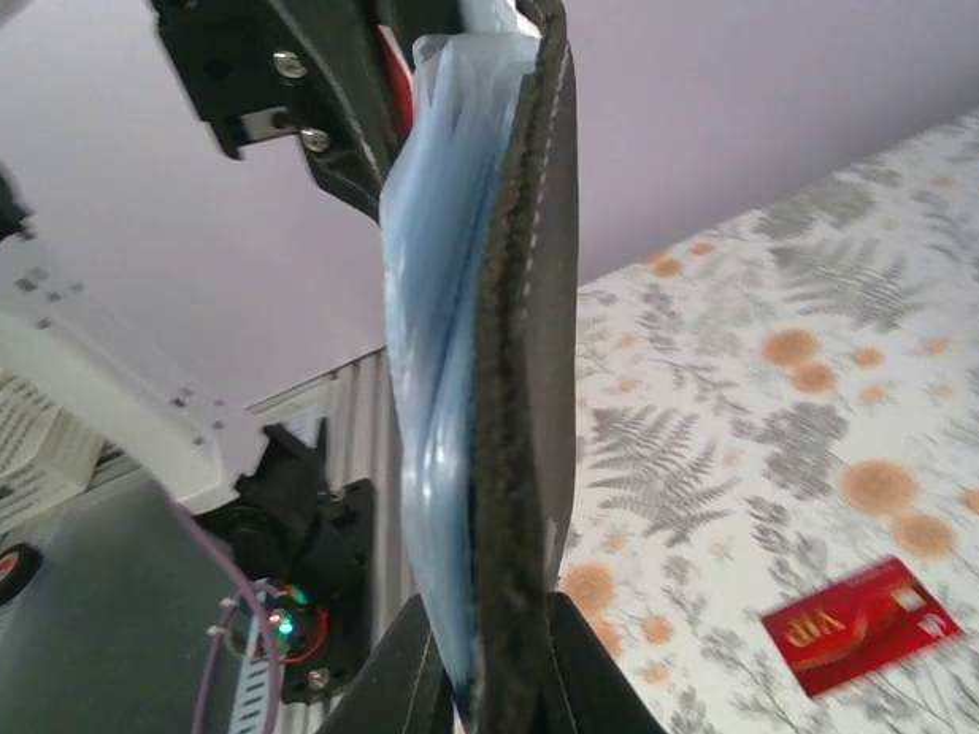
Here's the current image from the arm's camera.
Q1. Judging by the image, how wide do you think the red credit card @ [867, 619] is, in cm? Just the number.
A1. 5.0

